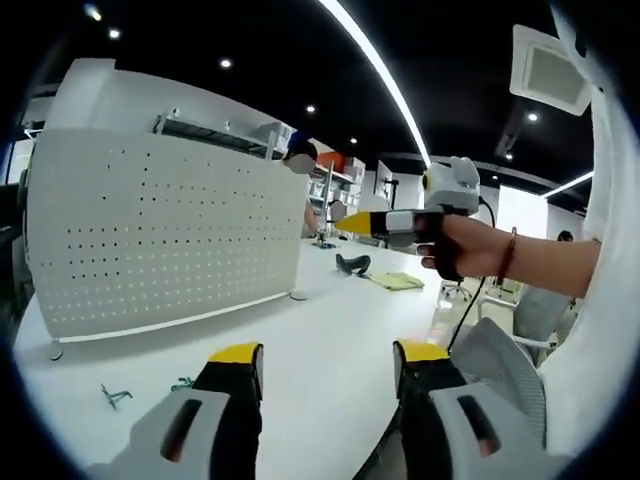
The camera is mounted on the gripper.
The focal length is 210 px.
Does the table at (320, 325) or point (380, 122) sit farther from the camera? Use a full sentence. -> Of the table at (320, 325) and point (380, 122), the one sitting further away is point (380, 122).
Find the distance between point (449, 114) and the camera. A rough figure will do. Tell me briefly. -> Point (449, 114) lies at roughly 2.6 m from the camera.
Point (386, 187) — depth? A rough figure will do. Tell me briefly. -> Along the camera's viewing axis, point (386, 187) is 2.3 m out.
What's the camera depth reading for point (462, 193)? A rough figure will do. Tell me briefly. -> The photo places point (462, 193) at a depth of 0.2 m.
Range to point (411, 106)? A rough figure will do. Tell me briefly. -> The camera depth at point (411, 106) is 2.7 m.
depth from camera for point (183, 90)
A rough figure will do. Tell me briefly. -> The distance between the lens and point (183, 90) is 1.7 m.
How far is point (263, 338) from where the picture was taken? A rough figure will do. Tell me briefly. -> The camera depth at point (263, 338) is 0.4 m.
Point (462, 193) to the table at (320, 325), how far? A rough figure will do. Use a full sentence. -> The 3D distance between point (462, 193) and the table at (320, 325) comes to 0.4 m.
